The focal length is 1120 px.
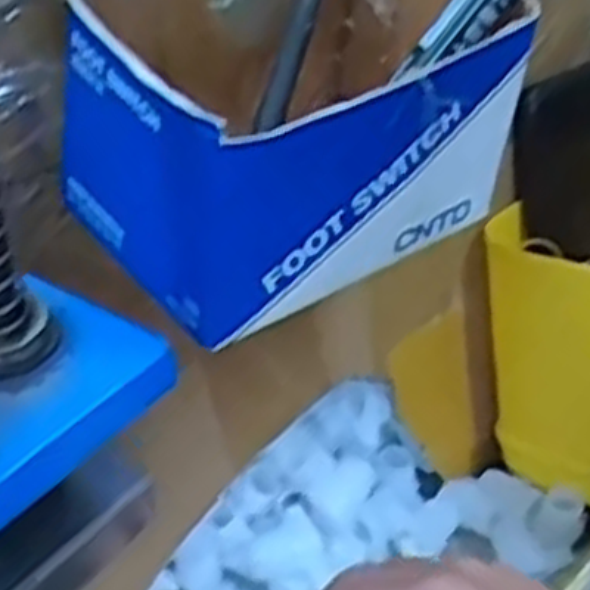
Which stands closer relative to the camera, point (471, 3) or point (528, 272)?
point (471, 3)

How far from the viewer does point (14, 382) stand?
0.932 feet

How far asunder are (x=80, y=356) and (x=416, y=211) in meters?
0.117

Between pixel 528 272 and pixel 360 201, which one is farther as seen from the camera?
pixel 528 272

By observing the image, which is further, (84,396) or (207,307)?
(207,307)

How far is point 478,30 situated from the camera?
13.13 inches

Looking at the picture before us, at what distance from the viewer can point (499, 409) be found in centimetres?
53.9

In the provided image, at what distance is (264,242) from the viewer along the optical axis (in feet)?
1.020

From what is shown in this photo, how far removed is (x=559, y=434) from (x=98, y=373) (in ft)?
0.976

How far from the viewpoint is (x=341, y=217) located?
321 millimetres

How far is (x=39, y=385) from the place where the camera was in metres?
0.283

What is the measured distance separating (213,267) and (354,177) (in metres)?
0.047

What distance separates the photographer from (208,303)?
314 millimetres

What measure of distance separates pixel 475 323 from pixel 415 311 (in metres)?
0.038

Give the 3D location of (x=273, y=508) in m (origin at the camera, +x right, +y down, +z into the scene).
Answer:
(-0.010, 0.098, 0.509)

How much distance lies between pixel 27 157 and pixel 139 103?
2.81 inches

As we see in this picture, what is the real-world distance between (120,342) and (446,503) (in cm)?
28.2

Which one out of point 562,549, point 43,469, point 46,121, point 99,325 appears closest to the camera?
point 43,469

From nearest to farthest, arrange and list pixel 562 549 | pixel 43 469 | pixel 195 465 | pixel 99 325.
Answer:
pixel 43 469 < pixel 99 325 < pixel 195 465 < pixel 562 549

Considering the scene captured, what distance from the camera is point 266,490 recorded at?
50.9 cm

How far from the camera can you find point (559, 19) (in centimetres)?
54.1

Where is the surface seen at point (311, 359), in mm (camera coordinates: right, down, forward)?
(7, 27, 465)

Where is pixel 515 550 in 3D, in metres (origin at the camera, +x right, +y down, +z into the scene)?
(0.101, 0.117, 0.511)
